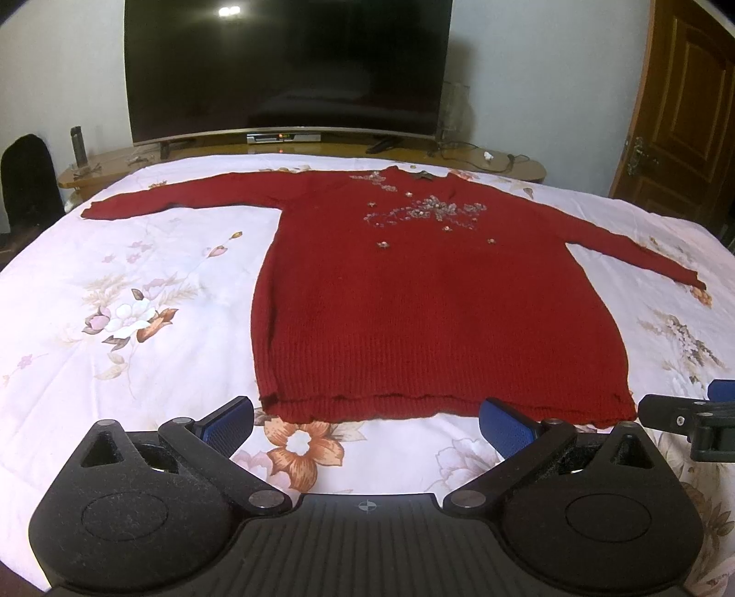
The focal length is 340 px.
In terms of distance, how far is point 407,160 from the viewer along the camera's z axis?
103.9 centimetres

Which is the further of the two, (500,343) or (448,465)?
(500,343)

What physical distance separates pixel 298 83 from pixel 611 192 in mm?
1459

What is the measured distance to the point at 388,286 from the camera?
36.6 cm

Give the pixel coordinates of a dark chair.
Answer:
(27, 179)

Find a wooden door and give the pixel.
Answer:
(684, 106)

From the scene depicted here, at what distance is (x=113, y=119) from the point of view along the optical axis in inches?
45.17

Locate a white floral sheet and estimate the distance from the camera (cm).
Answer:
[137,321], 29.6 cm

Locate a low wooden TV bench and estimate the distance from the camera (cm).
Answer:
(505, 163), 116.7 cm

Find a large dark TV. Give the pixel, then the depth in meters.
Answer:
(285, 64), 0.898 meters

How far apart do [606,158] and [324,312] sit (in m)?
1.735

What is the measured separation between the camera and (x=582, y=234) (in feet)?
1.822

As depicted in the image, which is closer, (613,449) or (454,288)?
(613,449)

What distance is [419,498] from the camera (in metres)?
0.064

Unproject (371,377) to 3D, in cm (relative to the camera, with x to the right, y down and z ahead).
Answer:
(0.0, 4.5, 27.7)

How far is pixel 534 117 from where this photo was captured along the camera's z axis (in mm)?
1217

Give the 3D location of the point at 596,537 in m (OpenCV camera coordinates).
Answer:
(0.040, 0.038, 0.043)

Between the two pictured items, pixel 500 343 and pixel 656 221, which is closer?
pixel 500 343

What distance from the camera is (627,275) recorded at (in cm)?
48.5

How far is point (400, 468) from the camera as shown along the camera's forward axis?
8.85 inches

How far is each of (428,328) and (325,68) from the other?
3.454 ft

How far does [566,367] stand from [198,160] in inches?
32.39

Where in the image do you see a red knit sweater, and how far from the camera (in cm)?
[432, 299], 35.8 cm
